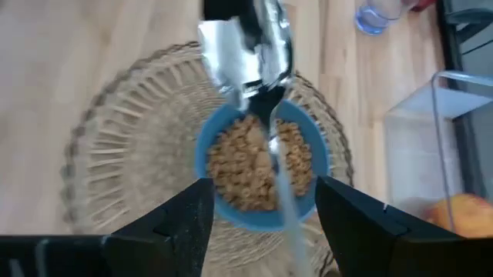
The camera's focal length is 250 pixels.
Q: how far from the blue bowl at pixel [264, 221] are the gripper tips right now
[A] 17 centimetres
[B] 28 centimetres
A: A
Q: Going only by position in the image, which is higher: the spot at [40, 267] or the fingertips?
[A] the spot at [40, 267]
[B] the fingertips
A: B
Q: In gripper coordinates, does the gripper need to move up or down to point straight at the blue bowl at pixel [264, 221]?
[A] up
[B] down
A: B
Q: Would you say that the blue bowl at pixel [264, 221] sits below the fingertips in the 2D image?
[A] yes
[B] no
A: A
